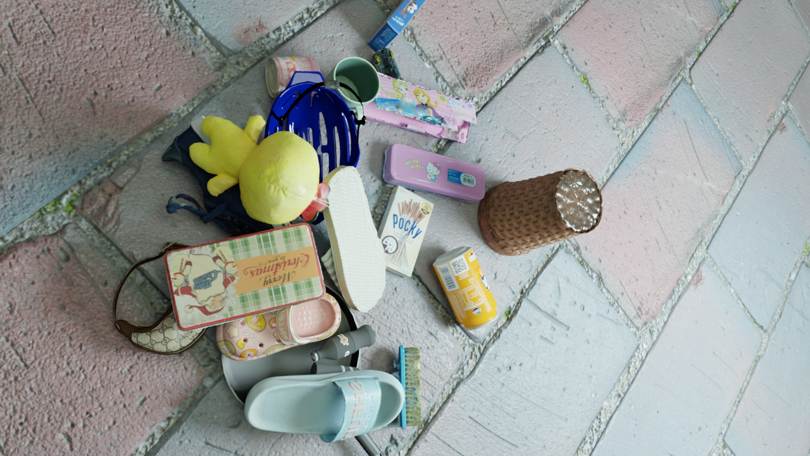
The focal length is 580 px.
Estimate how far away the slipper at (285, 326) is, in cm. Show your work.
Edges: (218, 347), (341, 311)
True size parallel to the image plane ≈ 19.2 cm
Size in the image = √((341 - 218)² + (347 - 311)²) = 128 px
Depth = focal length × true size / size in the image = 580 × 19.2 / 128 = 87.0 cm
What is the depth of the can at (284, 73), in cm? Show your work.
Edges: (266, 88), (314, 59)
True size parallel to the image plane ≈ 9.5 cm
Size in the image = √((314 - 266)² + (88 - 59)²) = 56 px
Depth = focal length × true size / size in the image = 580 × 9.5 / 56 = 98.4 cm
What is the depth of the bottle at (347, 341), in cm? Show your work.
Edges: (310, 356), (375, 334)
True size parallel to the image plane ≈ 10.9 cm
Size in the image = √((375 - 310)² + (356 - 334)²) = 69 px
Depth = focal length × true size / size in the image = 580 × 10.9 / 69 = 91.6 cm
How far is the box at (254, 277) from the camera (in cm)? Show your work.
Edges: (170, 295), (320, 262)
True size parallel to the image plane ≈ 21.5 cm
Size in the image = √((320 - 170)² + (295 - 262)²) = 154 px
Depth = focal length × true size / size in the image = 580 × 21.5 / 154 = 81.0 cm
